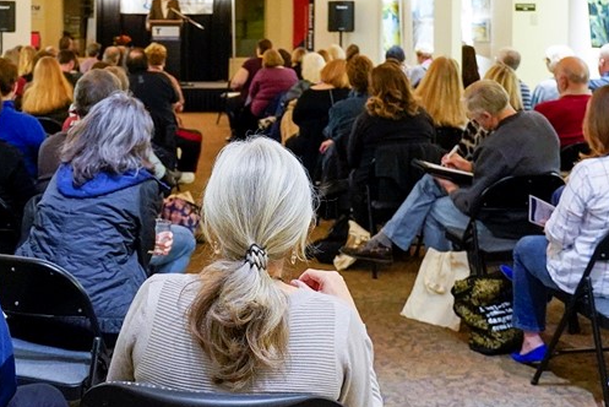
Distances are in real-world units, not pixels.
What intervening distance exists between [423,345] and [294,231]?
3.61 meters

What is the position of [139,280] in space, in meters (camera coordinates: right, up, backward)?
(-0.54, -0.25, -3.99)

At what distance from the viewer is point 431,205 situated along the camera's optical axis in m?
6.96

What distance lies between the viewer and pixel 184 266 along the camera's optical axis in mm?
4809

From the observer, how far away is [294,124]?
998 cm

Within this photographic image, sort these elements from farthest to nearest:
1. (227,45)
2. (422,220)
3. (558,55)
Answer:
(227,45) → (558,55) → (422,220)

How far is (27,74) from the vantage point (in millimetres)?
11077

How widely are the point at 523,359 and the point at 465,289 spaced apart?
469 millimetres

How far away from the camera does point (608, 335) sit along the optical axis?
6.14 metres

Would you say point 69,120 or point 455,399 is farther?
point 69,120

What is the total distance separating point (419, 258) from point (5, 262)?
191 inches

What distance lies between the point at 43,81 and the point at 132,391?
20.5 ft

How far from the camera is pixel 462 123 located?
814 centimetres

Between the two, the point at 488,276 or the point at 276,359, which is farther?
the point at 488,276

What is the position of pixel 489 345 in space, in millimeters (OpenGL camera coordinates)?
(837, -643, -5687)

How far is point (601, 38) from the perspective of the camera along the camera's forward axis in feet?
33.5

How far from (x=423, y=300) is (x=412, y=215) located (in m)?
0.76

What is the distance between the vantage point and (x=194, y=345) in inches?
91.6

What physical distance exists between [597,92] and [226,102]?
41.5 feet

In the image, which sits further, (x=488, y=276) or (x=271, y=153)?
(x=488, y=276)

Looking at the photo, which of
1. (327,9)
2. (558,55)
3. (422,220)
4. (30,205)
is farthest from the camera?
(327,9)

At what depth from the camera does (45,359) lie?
12.4 feet

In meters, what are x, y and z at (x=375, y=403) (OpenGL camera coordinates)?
(0.14, -0.39, -2.43)
